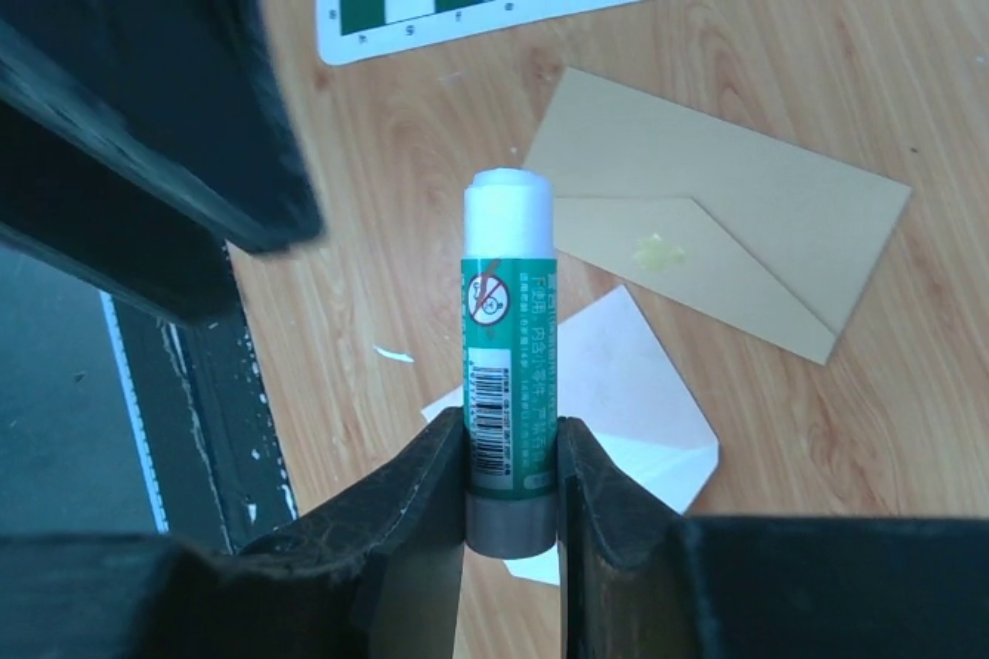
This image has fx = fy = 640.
the glue stick distance to camera = 11.9 centimetres.
width (the glue stick) = 1.8 centimetres.
